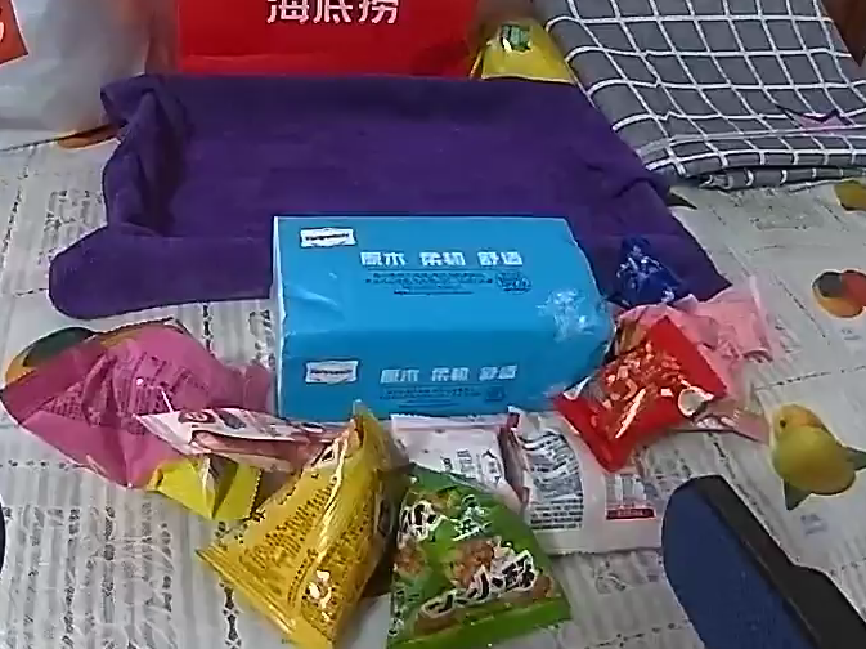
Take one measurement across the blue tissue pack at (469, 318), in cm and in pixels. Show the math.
True size ≈ 15.3 cm
Opposite edges: (276, 318), (609, 318)
Size in the image = 609 − 276 = 333 px
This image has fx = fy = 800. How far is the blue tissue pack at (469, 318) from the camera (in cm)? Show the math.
Distance = focal length × true size / size in the image = 800 × 15.3 / 333 = 36.8 cm
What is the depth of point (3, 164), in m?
0.529
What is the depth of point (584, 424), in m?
0.345
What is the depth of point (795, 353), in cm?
41.8
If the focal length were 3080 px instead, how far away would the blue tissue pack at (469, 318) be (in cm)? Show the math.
Distance = focal length × true size / size in the image = 3080 × 15.3 / 333 = 141.5 cm
